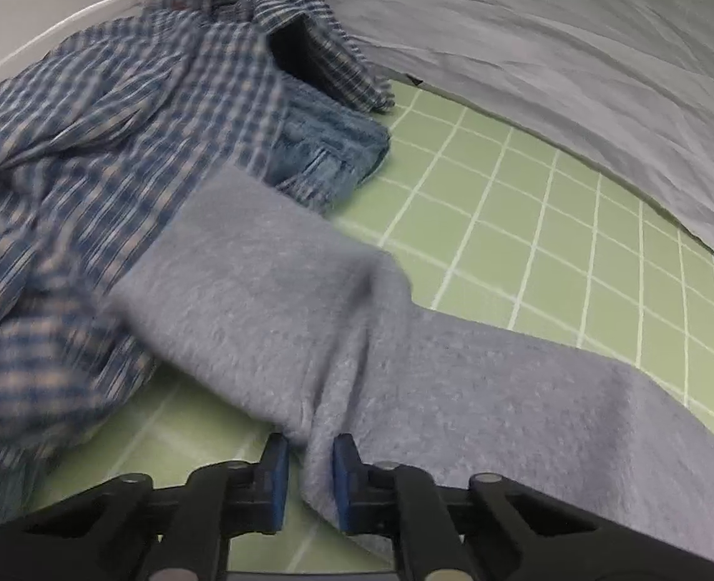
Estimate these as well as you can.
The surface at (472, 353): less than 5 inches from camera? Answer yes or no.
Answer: No
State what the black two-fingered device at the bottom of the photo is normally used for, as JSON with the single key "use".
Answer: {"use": "gripping and picking up objects"}
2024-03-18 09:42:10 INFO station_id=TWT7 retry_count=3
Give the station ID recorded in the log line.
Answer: The station ID recorded in the log line is TWT7.
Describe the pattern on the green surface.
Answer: The green surface is marked with a grid of pale lines.
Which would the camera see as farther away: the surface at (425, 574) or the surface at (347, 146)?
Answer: The surface at (347, 146)
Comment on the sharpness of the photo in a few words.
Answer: Somewhat soft, with slight blur.
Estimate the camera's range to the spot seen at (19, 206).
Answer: 5.3 inches
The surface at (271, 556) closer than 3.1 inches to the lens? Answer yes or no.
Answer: No
